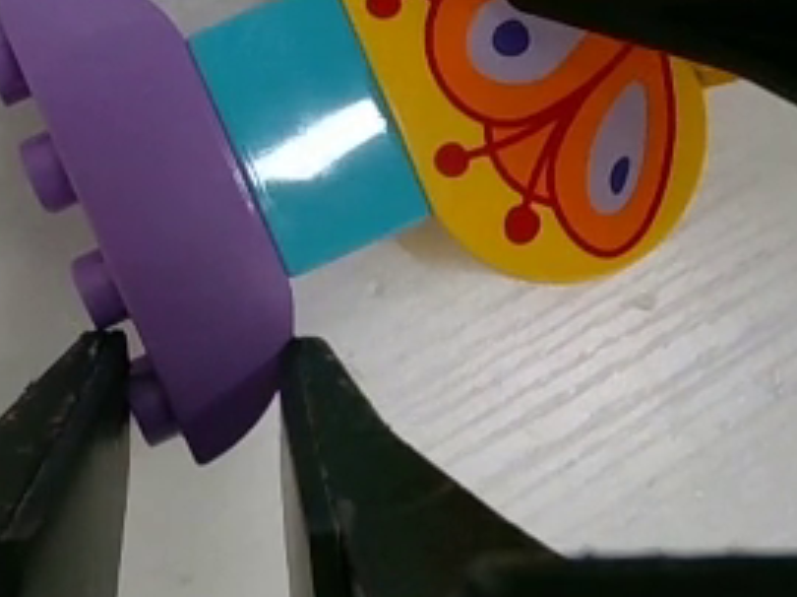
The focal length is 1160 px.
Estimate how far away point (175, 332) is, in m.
0.14
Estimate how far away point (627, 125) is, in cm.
14.0
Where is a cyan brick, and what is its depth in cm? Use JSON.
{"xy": [311, 122], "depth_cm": 13.7}
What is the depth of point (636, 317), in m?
0.19
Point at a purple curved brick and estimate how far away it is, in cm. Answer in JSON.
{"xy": [149, 202], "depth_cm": 13.4}
